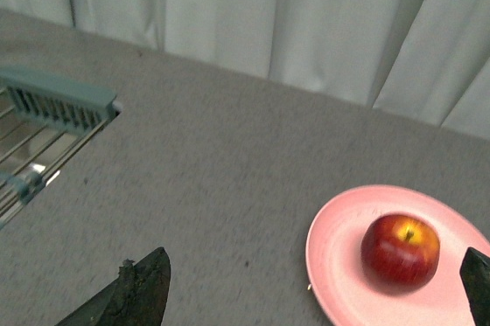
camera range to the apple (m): 0.325
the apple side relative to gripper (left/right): right
